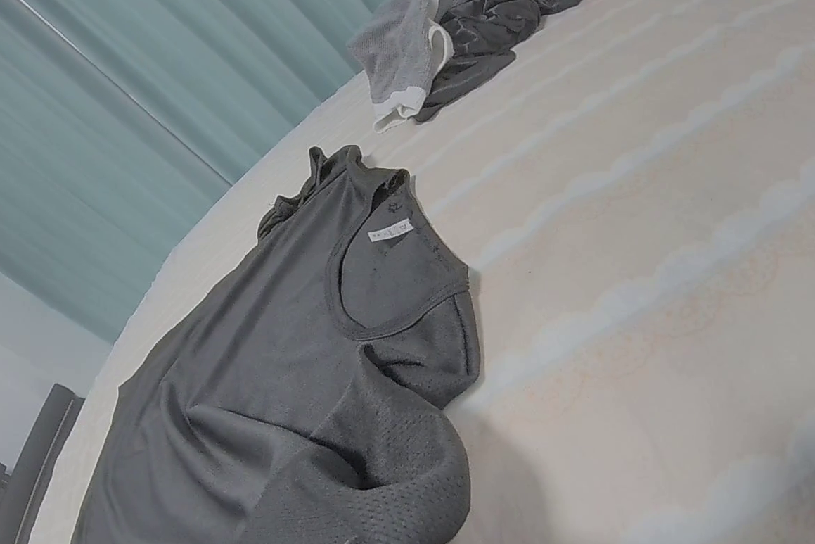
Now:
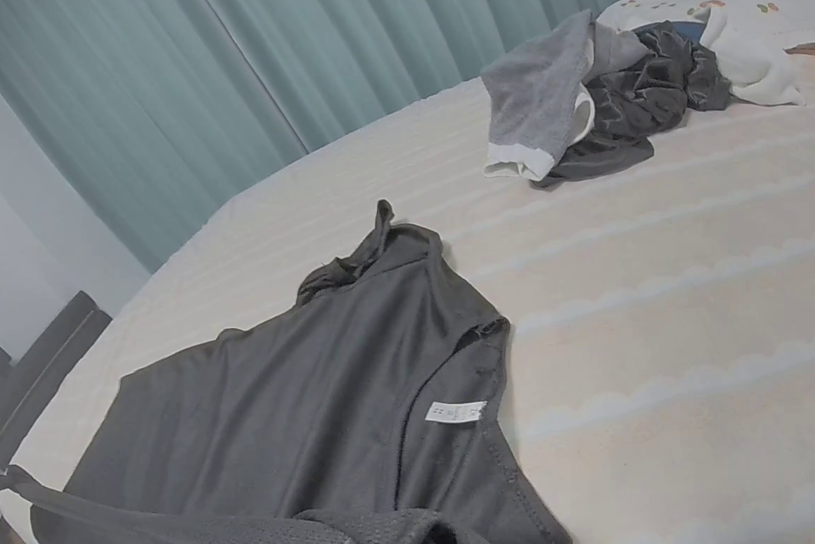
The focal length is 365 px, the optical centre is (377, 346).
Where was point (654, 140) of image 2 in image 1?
[516, 49]
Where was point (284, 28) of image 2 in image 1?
[178, 76]
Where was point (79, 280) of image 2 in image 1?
[51, 374]
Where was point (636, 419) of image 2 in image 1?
[531, 238]
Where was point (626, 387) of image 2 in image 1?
[517, 219]
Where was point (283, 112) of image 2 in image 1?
[199, 155]
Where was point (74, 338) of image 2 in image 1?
[61, 430]
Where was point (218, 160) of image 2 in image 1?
[151, 219]
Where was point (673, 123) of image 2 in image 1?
[530, 29]
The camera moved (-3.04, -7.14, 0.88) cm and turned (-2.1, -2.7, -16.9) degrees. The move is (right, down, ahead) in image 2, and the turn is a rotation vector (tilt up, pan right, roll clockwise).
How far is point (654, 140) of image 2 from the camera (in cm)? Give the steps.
Match in image 1: (516, 49)
Lens distortion: too large to triangulate
Estimated depth ≈ 31.1 cm
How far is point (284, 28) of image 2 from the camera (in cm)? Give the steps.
Match in image 1: (178, 76)
Lens distortion: too large to triangulate
Estimated depth ≈ 119.9 cm
